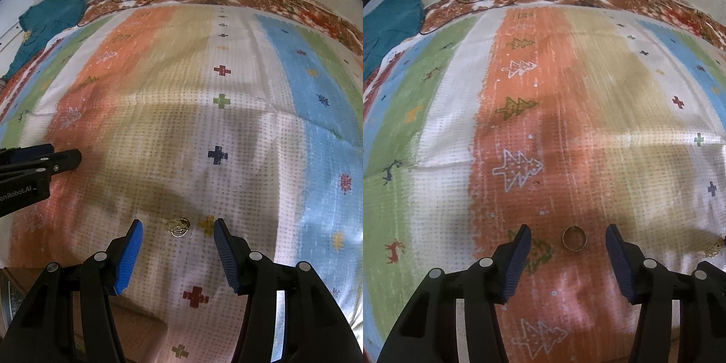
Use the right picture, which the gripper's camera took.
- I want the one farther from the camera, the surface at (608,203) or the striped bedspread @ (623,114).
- The striped bedspread @ (623,114) is farther.
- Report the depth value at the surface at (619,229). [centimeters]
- Close to 13 centimeters.
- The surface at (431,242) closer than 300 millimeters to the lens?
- yes
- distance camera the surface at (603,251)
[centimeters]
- I'd say 12 centimeters.
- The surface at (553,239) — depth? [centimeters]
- 13 centimeters, roughly.
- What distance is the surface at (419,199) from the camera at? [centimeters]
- Maybe 14 centimeters.
